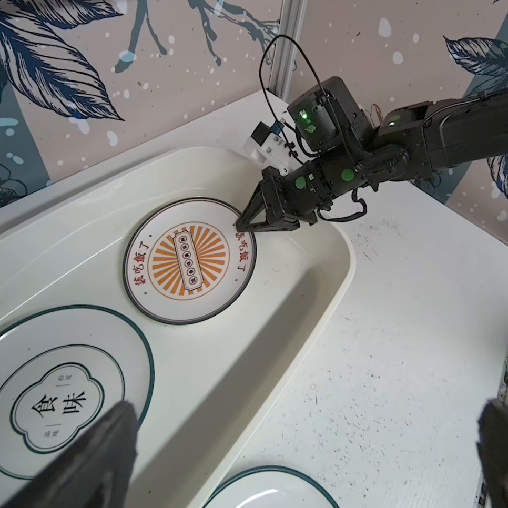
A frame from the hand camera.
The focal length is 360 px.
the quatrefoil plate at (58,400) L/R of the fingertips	left
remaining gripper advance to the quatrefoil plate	18 cm
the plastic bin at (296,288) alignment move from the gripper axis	left 1 cm / down 25 cm
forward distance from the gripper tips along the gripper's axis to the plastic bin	37 cm
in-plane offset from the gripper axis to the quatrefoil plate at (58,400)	left 25 cm / down 23 cm
